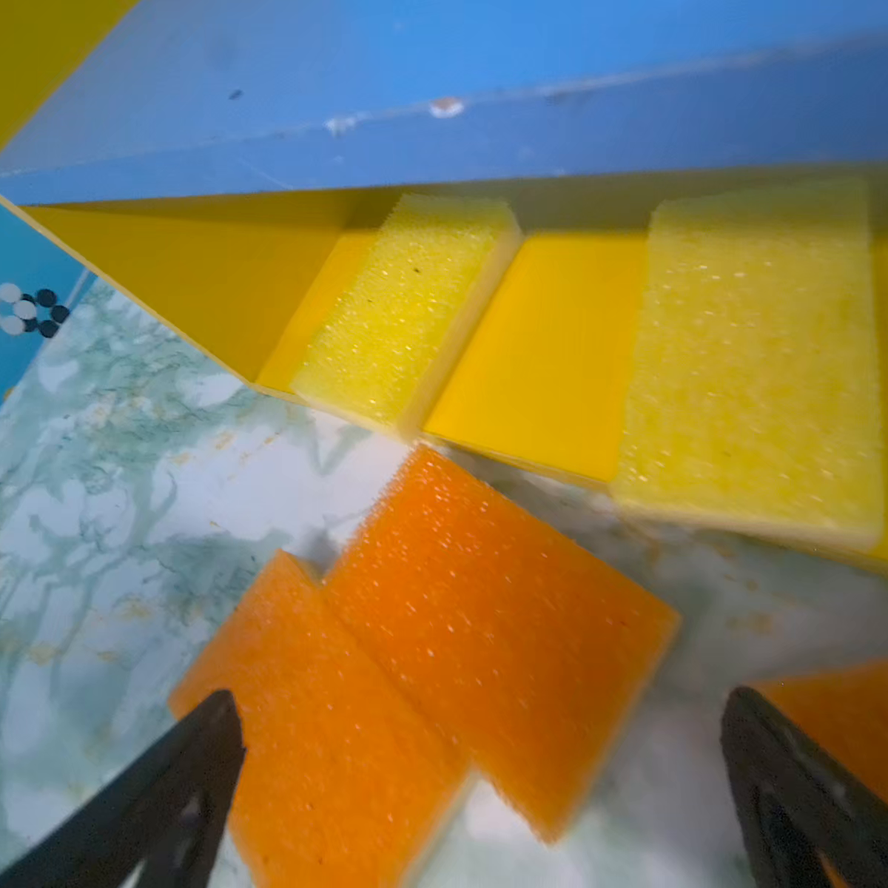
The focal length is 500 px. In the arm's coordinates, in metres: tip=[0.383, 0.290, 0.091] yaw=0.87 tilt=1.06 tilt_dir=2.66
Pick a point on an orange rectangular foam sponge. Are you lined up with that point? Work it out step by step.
Orange rectangular foam sponge: at (516, 636)
Where the gripper would land if lowered vertically: (538, 737)
Offset right in the picture ~ -0.006 m
Offset up in the picture ~ 0.025 m
Picture right, in the arm's axes = (cos(yaw), sin(yaw)) = (cos(0.87), sin(0.87)) = (0.645, 0.764)
Picture up, in the arm's axes = (-sin(yaw), cos(yaw)) = (-0.764, 0.645)
Move = offset right * picture right + offset up * picture up = -0.006 * (0.645, 0.764) + 0.025 * (-0.764, 0.645) = (-0.023, 0.012) m
Target = tip + move = (0.383, 0.290) + (-0.023, 0.012) = (0.360, 0.302) m
Length of the move = sqrt((-0.023)**2 + 0.012**2) = 0.026 m
Lined up (within 0.02 m)? 0.026 >= 0.02, so no
